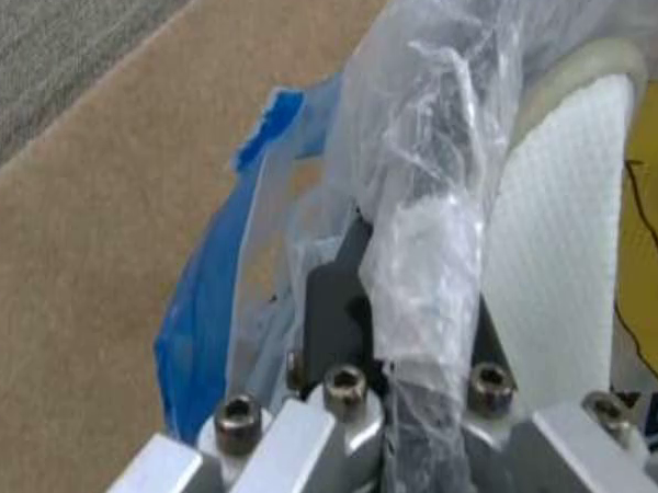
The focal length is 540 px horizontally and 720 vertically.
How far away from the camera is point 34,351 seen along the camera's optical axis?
0.41 m

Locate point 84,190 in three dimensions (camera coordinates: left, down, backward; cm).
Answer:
(21.2, -3.7, -46.8)

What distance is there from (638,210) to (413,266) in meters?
0.15

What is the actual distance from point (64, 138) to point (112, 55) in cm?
9.1

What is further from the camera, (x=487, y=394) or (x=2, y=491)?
(x=2, y=491)

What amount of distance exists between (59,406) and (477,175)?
38.6 cm

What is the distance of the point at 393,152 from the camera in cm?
11.3

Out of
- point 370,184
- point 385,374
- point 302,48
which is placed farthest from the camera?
point 302,48

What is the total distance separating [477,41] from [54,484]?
38.6 cm

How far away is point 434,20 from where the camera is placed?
0.12 m

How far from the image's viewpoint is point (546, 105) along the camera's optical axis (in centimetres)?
15.6

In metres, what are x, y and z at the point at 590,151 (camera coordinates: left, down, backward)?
(-0.078, -0.021, -0.157)

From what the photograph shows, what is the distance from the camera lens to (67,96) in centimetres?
50.2

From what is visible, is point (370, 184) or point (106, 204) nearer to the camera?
point (370, 184)

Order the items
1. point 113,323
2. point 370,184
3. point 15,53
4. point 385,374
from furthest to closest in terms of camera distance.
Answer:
point 15,53
point 113,323
point 370,184
point 385,374

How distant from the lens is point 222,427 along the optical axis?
0.10 m

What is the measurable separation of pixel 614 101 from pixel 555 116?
0.81 inches

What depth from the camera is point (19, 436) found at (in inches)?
15.15

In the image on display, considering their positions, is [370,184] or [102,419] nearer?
[370,184]

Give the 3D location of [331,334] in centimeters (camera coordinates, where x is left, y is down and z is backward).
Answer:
(-0.1, 1.4, -11.2)

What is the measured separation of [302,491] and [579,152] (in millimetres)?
121

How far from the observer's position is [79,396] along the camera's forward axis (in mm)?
407

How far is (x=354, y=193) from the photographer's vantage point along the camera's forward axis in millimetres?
137
